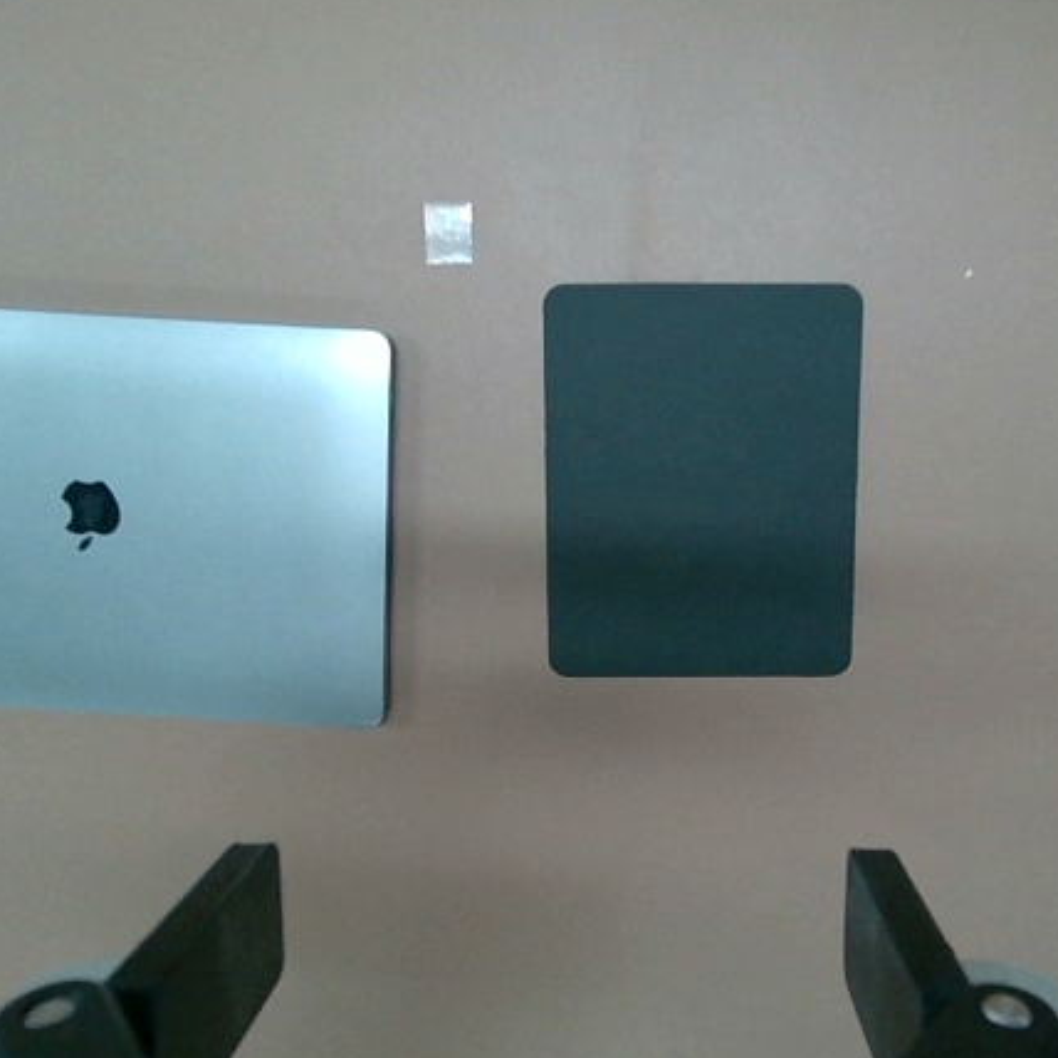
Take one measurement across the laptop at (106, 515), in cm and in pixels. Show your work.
Physical size ~ 21.0 cm
Endpoints: (96, 710), (117, 317)
Size in pixels = sqrt((117 - 96)**2 + (710 - 317)**2) = 394 px
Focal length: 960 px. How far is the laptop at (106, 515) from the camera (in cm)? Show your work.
Distance = focal length * physical size / size in pixels = 960 * 21.0 / 394 = 51.2 cm
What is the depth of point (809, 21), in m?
0.47
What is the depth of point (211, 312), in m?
0.49
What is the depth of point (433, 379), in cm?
49.5
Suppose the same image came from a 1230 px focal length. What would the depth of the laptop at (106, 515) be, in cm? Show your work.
Distance = focal length * physical size / size in pixels = 1230 * 21.0 / 394 = 65.6 cm
